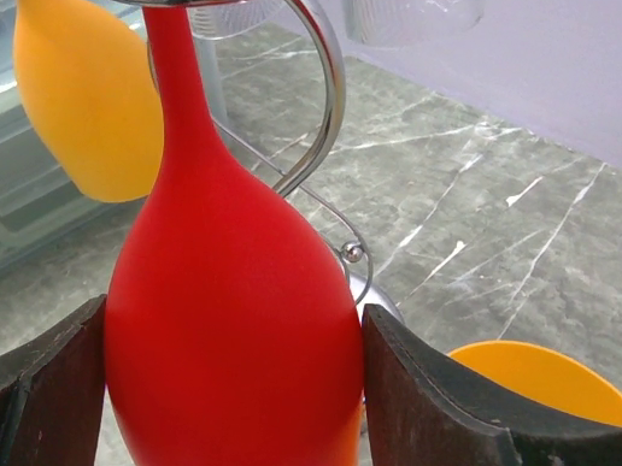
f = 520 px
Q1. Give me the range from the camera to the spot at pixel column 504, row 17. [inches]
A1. 20.1

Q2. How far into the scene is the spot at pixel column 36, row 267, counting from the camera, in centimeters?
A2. 50.8

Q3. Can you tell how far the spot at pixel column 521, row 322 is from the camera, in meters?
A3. 0.411

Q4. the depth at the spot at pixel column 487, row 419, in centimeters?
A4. 7.3

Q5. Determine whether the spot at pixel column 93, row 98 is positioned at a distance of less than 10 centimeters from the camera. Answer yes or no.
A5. No

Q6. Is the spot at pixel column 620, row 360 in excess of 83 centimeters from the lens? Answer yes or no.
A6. No

